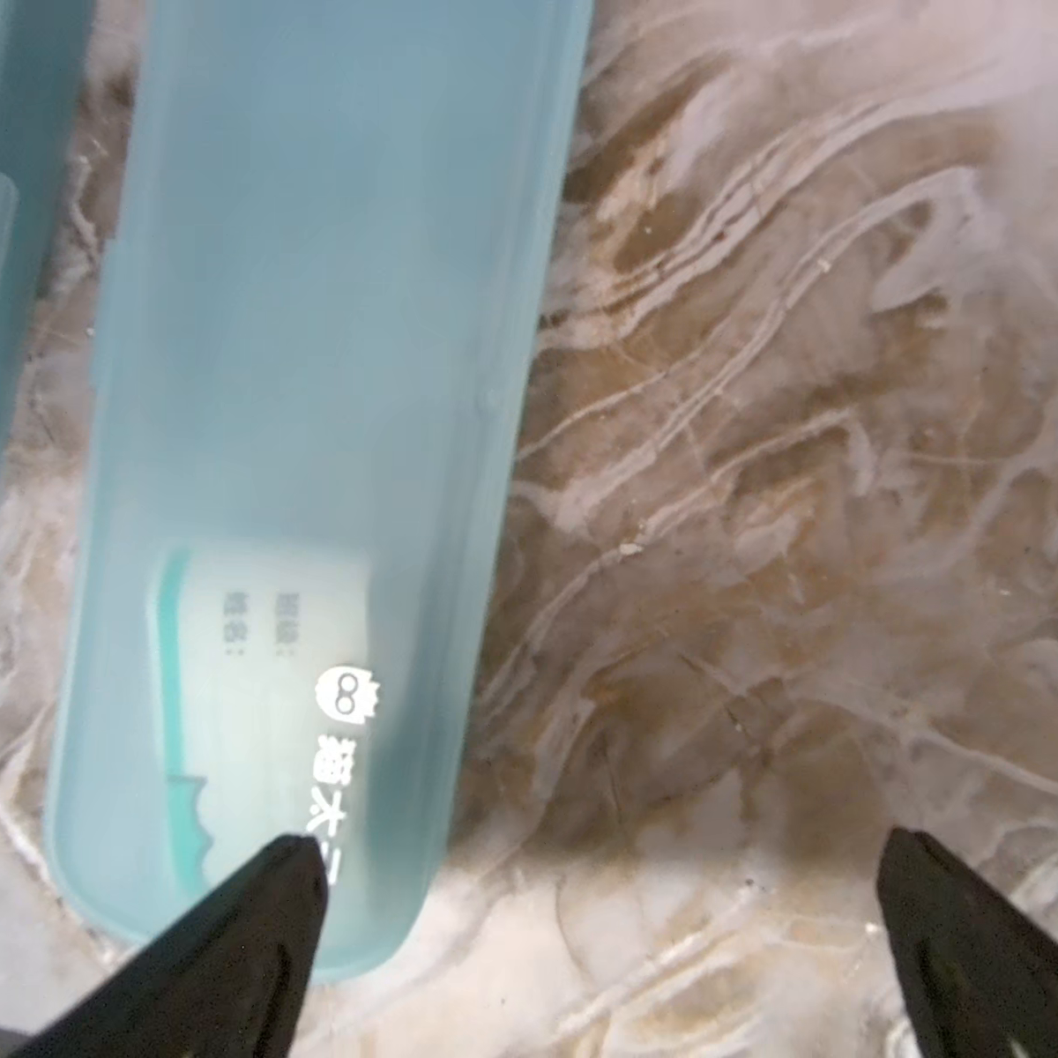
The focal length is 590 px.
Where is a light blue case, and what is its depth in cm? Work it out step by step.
Location: (327, 258)
Edge pixels: (95, 425), (504, 497)
Size in pixels = √((504 - 95)² + (497 - 425)²) = 415 px
Actual size ≈ 7.5 cm
Distance from the camera = focal length × actual size / size in pixels = 590 × 7.5 / 415 = 10.7 cm
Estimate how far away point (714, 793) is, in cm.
12.6
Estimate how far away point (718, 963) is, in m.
0.13
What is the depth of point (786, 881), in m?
0.13
